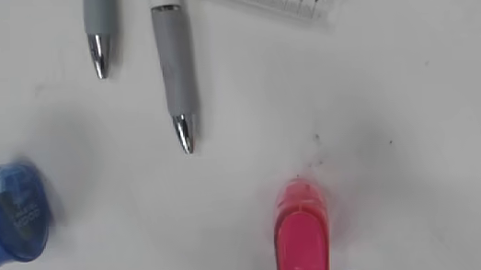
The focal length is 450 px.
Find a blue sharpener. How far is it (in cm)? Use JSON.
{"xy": [3, 215], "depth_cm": 17.2}
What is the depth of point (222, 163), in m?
0.19
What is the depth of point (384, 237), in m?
0.19
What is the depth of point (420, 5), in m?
0.17
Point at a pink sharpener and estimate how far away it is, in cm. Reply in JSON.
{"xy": [302, 241], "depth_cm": 15.4}
